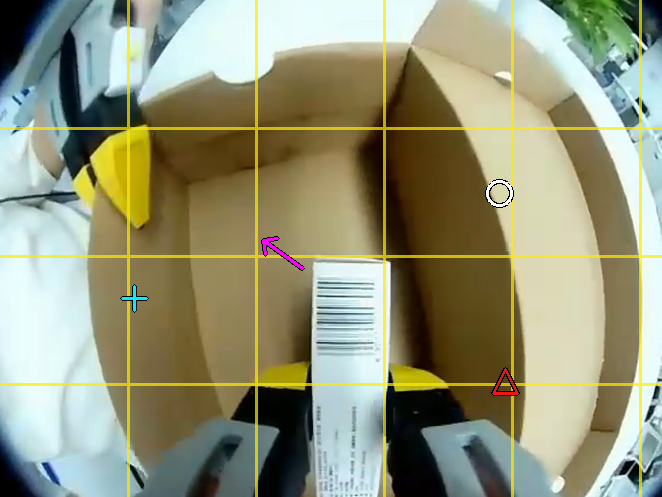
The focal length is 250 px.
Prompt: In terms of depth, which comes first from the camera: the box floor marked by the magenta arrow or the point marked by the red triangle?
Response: The point marked by the red triangle.

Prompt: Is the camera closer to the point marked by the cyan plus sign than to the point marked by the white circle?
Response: No.

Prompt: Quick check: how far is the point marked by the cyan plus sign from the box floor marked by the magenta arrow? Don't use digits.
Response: Eighty-seven millimetres.

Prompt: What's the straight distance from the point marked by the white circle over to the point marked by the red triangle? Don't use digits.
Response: Sixty-eight millimetres.

